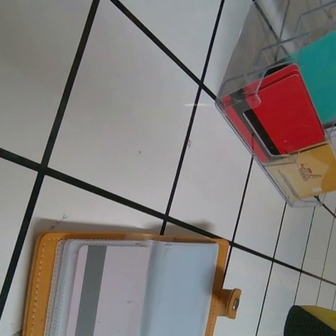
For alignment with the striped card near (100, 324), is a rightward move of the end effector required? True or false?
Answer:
false
